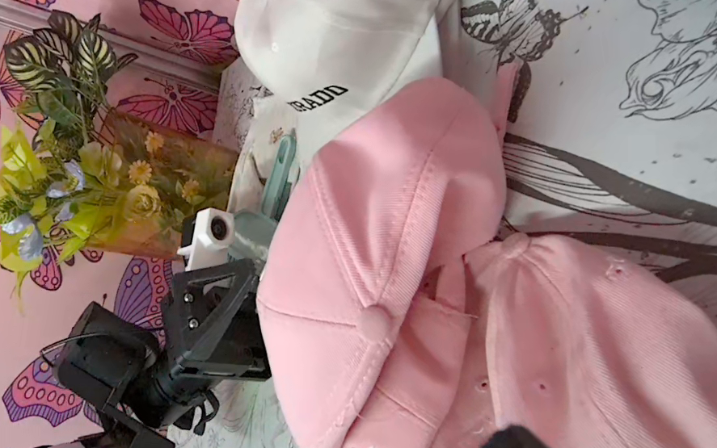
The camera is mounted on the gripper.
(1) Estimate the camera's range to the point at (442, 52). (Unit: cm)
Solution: 37.2 centimeters
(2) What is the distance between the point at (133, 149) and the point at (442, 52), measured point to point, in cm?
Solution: 37.9 centimeters
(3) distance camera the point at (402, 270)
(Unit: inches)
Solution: 10.3 inches
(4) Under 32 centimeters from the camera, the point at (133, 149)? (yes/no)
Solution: no
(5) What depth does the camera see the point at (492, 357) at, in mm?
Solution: 251 millimeters
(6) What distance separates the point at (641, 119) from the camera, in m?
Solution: 0.286 meters
